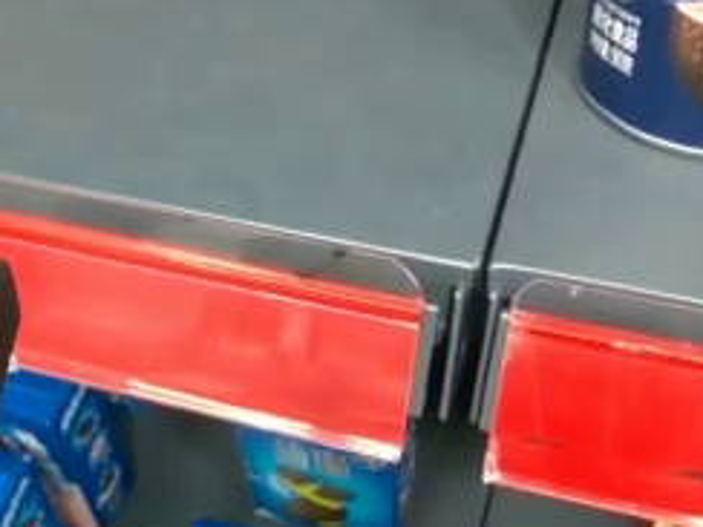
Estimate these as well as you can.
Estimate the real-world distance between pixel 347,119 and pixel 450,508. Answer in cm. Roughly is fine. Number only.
43

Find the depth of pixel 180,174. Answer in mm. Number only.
239

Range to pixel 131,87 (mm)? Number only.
264

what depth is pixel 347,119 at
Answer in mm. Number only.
252

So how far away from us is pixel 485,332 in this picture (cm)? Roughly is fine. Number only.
22

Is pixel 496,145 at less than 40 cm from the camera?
Yep.

